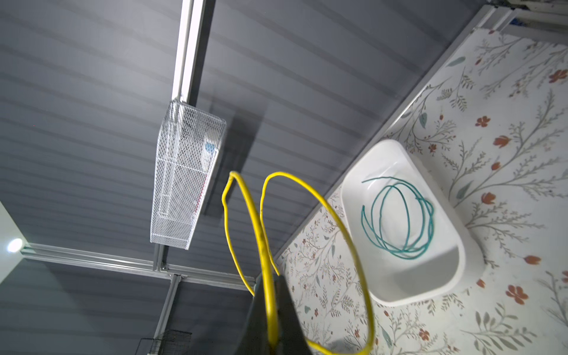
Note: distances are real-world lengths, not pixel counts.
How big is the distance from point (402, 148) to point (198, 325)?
98.6 cm

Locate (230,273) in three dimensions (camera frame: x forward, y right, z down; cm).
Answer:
(101.4, -21.9, 48.0)

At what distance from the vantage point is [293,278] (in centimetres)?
66.5

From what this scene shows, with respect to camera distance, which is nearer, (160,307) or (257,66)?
(257,66)

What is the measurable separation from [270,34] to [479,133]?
369 millimetres

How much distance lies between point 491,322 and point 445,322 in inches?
1.99

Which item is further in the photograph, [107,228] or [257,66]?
[107,228]

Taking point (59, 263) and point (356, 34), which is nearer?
point (356, 34)

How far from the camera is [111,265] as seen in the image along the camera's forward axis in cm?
84.3

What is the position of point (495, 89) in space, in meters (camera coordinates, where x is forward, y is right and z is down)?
(0.288, 0.322, -0.113)

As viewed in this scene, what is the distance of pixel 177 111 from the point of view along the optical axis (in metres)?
0.401

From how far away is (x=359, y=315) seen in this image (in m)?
0.397

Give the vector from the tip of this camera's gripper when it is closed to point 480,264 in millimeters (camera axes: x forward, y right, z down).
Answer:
(144, 249, 53)

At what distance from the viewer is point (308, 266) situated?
0.608 m

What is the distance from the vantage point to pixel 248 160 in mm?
557

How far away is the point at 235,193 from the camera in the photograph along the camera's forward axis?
63.7 centimetres

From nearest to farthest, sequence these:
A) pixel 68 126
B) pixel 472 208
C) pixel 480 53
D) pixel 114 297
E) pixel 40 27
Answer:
pixel 472 208, pixel 480 53, pixel 40 27, pixel 68 126, pixel 114 297

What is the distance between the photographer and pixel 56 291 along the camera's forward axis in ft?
2.428

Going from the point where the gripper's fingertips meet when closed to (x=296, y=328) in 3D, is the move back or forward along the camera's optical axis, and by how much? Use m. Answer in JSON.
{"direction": "back", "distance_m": 0.032}

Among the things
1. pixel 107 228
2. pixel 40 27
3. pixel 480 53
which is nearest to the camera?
pixel 480 53

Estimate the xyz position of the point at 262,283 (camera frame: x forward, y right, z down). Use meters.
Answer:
(0.086, -0.005, 0.045)

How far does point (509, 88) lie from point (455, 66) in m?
0.102

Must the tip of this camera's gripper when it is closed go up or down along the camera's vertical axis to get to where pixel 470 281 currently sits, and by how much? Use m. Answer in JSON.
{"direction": "down", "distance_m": 0.071}

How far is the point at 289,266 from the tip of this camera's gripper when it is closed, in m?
0.675

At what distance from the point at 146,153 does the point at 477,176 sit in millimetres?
673

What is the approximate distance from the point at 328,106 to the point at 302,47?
0.136 meters

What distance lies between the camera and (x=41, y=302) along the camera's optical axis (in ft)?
2.313
